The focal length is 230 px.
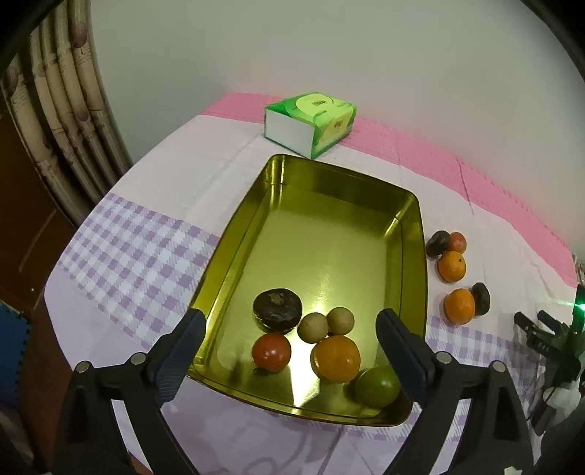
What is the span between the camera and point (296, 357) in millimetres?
175

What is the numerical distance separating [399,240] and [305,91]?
395mm

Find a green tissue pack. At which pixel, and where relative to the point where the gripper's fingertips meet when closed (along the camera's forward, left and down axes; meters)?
(311, 122), offset (0.137, -0.027, -0.204)

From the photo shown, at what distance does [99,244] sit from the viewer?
0.694 ft

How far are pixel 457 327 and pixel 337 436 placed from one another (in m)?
0.174

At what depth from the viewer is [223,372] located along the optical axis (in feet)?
0.531

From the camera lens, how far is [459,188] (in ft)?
1.068

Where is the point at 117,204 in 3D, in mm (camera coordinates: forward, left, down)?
(246, 248, -64)

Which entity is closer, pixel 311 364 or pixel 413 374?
pixel 413 374

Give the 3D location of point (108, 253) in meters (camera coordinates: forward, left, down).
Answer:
(0.208, 0.223, 0.005)

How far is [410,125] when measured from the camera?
0.381m

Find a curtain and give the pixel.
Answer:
(55, 121)

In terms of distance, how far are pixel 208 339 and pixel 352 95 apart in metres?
0.497

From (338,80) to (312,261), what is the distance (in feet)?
1.309

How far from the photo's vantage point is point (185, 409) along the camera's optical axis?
0.457 ft

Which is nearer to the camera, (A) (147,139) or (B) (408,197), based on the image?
(B) (408,197)

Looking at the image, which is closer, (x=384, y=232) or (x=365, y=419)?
(x=365, y=419)

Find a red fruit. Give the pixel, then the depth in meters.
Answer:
(457,242), 0.225 meters

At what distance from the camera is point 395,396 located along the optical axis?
0.130 metres

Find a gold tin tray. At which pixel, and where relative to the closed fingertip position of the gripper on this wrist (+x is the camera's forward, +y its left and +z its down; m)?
(329, 190), offset (0.134, -0.046, -0.105)

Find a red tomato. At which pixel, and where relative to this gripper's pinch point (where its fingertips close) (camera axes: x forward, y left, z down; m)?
(271, 351), offset (0.022, 0.014, 0.040)

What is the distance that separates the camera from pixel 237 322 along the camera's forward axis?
187mm

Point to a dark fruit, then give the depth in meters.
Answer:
(277,309), 0.169 meters
